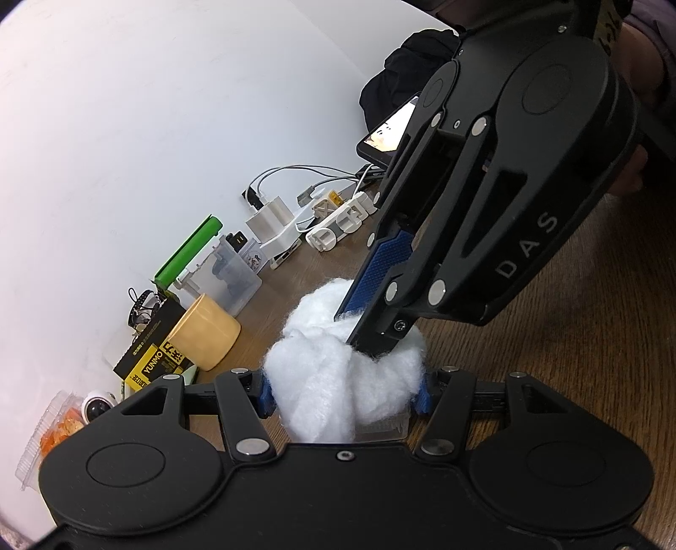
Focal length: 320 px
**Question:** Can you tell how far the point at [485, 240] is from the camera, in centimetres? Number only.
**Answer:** 7.0

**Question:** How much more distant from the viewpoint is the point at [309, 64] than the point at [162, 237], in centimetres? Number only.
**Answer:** 26.2

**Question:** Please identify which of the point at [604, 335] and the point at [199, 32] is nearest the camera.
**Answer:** point at [604, 335]

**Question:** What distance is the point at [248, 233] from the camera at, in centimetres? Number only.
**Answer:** 73.3

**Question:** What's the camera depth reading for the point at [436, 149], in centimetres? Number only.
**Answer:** 12.1

